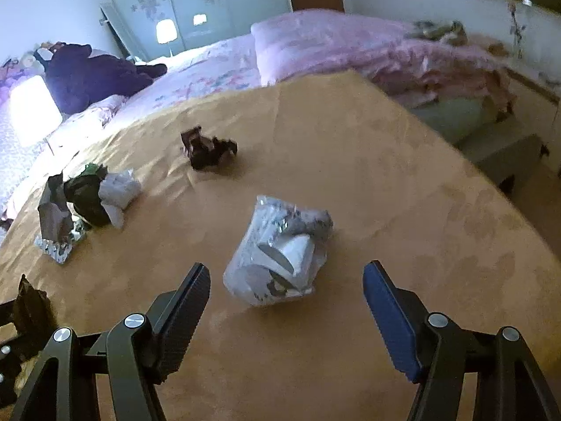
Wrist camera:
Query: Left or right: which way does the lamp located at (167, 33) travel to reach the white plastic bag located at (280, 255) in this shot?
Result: right
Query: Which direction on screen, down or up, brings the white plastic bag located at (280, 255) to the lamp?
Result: up
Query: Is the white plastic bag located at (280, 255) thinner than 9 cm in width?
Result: yep
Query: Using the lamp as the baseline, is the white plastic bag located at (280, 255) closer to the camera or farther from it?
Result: closer
